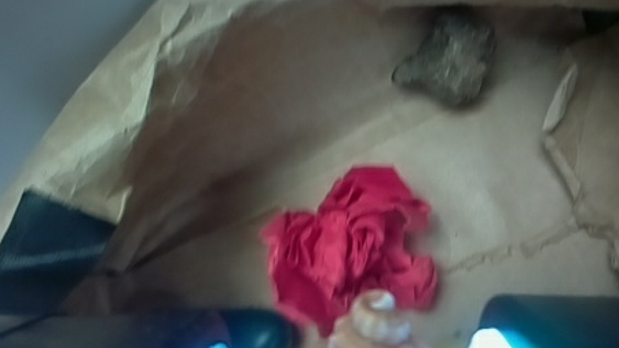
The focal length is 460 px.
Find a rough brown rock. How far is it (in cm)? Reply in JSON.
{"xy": [447, 57], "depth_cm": 17.2}
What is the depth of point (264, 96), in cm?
18.4
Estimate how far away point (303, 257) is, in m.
0.155
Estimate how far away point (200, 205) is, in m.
0.209
